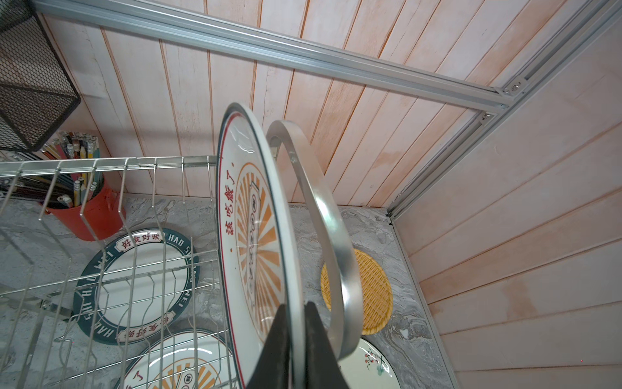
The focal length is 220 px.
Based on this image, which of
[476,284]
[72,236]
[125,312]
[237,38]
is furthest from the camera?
[476,284]

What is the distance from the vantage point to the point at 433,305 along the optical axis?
58.3 centimetres

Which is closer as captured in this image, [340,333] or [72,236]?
[340,333]

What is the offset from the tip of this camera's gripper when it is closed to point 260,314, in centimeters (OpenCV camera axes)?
(-2.4, 3.2, 6.0)

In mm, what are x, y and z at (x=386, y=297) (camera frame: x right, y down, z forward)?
(215, 235, 514)

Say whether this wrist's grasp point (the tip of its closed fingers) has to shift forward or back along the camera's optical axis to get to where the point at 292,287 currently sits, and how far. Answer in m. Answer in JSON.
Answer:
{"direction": "back", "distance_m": 0.026}

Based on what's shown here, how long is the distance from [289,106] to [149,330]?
0.463m

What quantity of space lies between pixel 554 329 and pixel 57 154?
87.0 cm

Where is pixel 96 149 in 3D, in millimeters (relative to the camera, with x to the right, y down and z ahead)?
(-344, -67, 376)

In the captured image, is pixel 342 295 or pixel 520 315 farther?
pixel 520 315

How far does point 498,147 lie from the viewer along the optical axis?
458mm

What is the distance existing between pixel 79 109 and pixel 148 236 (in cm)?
25.1

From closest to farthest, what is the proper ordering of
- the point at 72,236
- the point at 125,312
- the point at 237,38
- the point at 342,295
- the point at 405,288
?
the point at 342,295
the point at 237,38
the point at 125,312
the point at 72,236
the point at 405,288

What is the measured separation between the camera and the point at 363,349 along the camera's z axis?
17.41 inches

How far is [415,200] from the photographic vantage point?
654mm

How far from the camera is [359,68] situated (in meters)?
0.349

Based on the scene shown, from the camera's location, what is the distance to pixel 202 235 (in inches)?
20.12

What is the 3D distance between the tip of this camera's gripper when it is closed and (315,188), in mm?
60

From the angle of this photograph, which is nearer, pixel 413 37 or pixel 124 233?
pixel 413 37

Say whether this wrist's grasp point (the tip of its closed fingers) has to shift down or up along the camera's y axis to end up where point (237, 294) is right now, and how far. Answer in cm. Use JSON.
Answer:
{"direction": "down", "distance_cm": 3.5}

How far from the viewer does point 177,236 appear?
475 millimetres

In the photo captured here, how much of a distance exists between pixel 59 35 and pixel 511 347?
911 mm

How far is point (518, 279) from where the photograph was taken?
42.0cm

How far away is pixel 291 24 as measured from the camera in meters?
0.329

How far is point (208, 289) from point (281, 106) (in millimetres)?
378

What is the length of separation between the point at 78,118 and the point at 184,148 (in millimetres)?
178

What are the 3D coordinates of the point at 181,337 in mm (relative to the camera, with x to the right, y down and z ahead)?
(-207, 249, 394)
